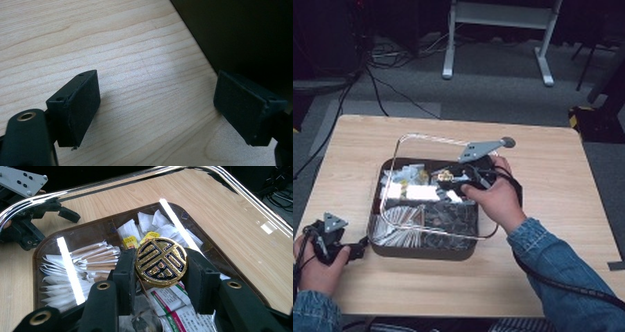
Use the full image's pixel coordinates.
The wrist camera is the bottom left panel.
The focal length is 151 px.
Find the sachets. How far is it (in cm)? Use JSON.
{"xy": [89, 259], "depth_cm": 23.6}
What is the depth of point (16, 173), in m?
0.22
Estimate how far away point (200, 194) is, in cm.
41.0
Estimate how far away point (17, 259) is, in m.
0.29
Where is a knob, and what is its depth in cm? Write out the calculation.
Pixel: (161, 261)
Endpoints: (137, 258), (188, 265)
Span in pixels = sqrt((188 - 137)**2 + (265 - 258)**2) = 51 px
Real span ~ 3.1 cm
Depth = focal length * real span / span in pixels = 151 * 3.1 / 51 = 9.2 cm
